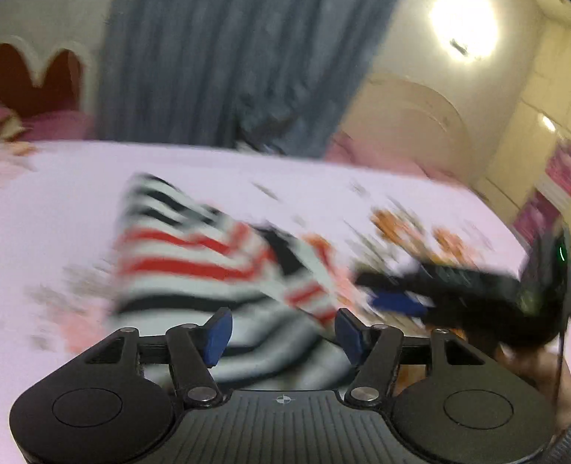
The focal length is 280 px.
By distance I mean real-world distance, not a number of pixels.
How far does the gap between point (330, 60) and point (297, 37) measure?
22.9 centimetres

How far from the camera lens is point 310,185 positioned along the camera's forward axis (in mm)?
592

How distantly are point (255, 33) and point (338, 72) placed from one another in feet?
1.72

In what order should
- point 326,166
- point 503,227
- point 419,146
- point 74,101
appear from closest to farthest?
1. point 326,166
2. point 503,227
3. point 74,101
4. point 419,146

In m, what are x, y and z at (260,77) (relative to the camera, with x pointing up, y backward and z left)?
(0.867, -1.376, 0.140)

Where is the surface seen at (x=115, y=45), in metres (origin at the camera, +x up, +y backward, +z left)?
(1.018, -1.024, 0.904)

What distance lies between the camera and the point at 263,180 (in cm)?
55.5

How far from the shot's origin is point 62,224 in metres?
0.30

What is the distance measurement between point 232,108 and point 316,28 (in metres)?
0.66

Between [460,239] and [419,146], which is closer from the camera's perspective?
[460,239]

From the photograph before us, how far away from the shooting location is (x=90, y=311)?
236 mm

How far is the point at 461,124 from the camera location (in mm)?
1921

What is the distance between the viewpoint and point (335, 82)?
4.723ft

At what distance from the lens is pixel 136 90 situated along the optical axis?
4.046 ft

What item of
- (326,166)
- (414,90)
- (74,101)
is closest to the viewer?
(326,166)

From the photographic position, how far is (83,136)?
1.14 meters

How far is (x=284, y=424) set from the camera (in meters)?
0.05

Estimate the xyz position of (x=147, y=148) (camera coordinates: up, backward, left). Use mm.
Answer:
(186, -533, 299)

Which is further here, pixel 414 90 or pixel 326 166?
pixel 414 90

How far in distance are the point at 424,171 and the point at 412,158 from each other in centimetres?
14.5

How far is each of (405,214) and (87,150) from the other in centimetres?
74.3

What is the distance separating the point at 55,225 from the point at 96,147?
0.26 metres

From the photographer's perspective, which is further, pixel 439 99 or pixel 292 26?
pixel 439 99
